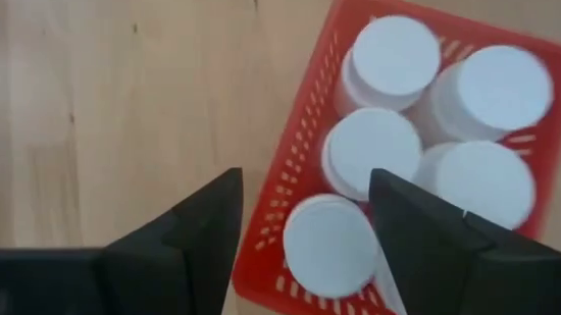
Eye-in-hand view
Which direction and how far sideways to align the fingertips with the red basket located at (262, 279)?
left 16 millimetres

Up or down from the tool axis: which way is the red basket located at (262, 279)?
down

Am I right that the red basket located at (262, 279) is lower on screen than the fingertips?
yep

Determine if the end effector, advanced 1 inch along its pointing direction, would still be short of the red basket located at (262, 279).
nope

